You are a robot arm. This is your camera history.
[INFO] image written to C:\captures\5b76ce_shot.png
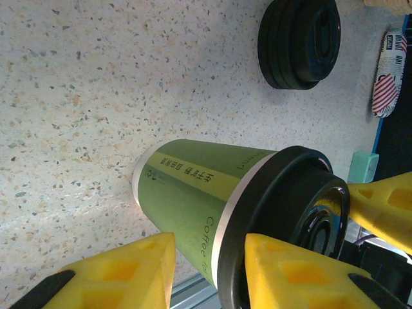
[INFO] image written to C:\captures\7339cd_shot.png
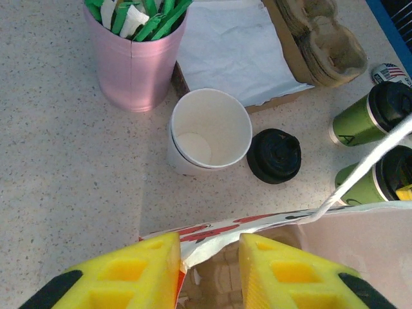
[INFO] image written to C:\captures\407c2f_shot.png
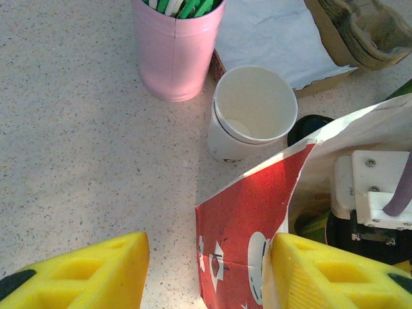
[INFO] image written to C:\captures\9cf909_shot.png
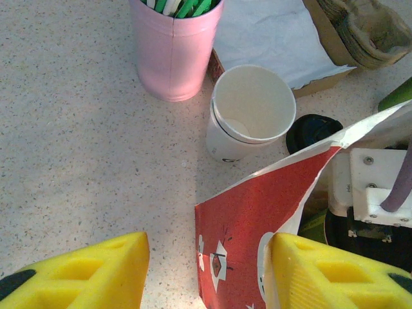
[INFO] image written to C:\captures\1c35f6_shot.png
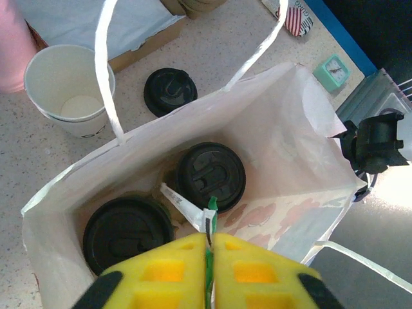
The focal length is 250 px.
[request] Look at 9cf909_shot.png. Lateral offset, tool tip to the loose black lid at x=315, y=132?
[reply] Just about 15.6 cm to the right.
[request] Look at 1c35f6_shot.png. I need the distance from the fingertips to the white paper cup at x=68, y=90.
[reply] Looks like 33.3 cm.
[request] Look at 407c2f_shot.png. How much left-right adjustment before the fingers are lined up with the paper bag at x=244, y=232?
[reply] About 1.7 cm to the right.
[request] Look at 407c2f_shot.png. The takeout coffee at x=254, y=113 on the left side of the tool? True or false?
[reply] false
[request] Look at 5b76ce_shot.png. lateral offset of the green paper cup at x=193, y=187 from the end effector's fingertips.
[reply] Maybe 0.8 cm to the left.
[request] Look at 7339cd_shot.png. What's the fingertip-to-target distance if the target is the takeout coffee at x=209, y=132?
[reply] I'd put it at 25.5 cm.
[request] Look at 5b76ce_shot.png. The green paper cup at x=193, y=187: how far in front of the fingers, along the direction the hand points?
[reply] Estimated 3.3 cm.
